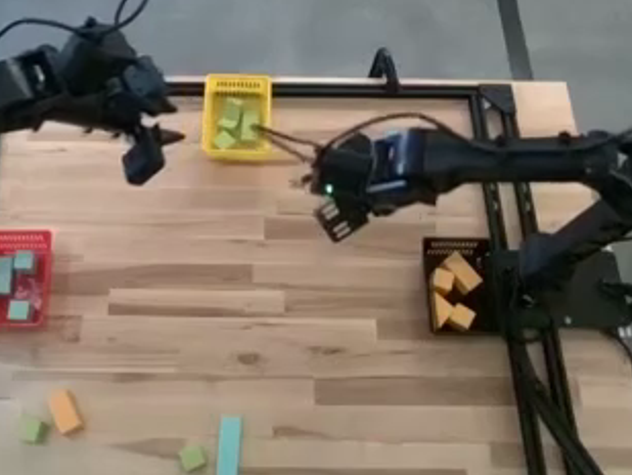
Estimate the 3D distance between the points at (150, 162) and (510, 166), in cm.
41.4
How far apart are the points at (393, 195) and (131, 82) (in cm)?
34.4
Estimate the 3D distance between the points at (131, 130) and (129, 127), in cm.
0.4
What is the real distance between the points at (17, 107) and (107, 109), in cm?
11.8
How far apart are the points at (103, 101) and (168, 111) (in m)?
0.145
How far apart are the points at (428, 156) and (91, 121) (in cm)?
40.3
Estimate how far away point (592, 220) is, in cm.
78.5
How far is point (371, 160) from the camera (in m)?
0.791
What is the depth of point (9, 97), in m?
0.713
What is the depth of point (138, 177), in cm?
83.2
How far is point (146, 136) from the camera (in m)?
0.835
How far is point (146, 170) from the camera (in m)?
0.823
